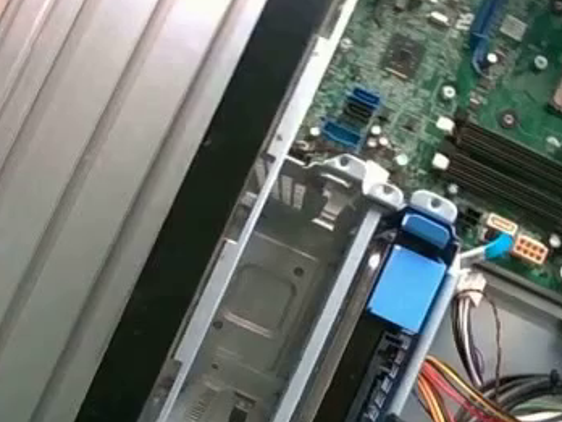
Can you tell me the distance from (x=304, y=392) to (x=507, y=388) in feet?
0.479

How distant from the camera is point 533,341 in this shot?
0.373 metres

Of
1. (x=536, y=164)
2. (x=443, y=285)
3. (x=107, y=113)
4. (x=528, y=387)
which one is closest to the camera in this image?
(x=443, y=285)

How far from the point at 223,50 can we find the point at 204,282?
22.1 centimetres

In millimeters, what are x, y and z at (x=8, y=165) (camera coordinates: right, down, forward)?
(-162, -26, 393)

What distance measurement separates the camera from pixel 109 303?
0.381 metres

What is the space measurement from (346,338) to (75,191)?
0.736 feet

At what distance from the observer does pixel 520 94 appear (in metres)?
0.377

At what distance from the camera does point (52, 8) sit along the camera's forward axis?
0.402m

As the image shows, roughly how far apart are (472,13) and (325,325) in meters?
0.240

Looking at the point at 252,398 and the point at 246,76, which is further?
the point at 252,398

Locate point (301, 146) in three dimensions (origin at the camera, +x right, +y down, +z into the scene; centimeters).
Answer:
(1.2, -3.6, 36.8)

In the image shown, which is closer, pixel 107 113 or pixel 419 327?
pixel 419 327

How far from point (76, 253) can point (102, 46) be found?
4.91 inches

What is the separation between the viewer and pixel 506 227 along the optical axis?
0.360 metres

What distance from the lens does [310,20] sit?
8.63 inches

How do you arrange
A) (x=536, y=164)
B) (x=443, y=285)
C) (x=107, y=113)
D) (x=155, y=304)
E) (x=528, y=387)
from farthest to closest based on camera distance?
(x=107, y=113), (x=536, y=164), (x=528, y=387), (x=443, y=285), (x=155, y=304)

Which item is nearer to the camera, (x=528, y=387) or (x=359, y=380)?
(x=359, y=380)

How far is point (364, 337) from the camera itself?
227 millimetres

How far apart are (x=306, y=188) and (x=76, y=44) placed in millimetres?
199

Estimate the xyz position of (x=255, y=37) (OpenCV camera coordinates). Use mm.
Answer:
(-8, -57, 219)

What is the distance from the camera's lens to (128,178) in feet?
1.278

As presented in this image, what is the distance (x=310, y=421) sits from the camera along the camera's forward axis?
227 mm
